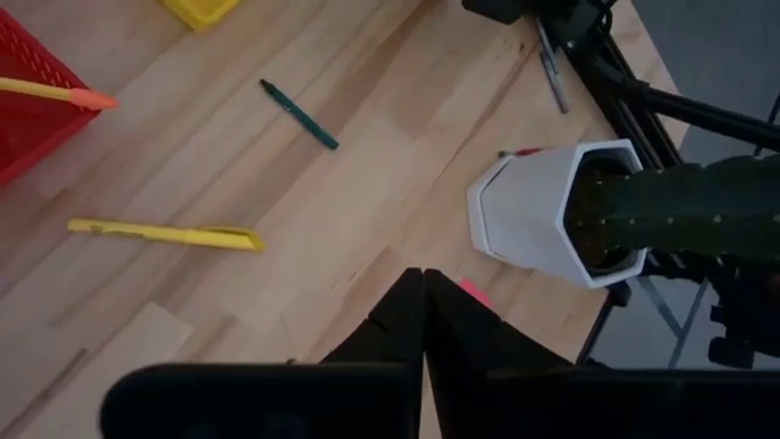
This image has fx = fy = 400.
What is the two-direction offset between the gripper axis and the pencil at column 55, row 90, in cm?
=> 21.1 left, 5.0 up
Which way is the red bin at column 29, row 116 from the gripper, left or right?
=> left
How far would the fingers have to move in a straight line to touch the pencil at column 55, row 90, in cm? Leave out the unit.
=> 26.2
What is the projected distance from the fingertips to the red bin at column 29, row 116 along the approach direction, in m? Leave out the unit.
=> 0.177
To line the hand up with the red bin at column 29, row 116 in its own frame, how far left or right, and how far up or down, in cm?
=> 25.7 left, 3.3 up
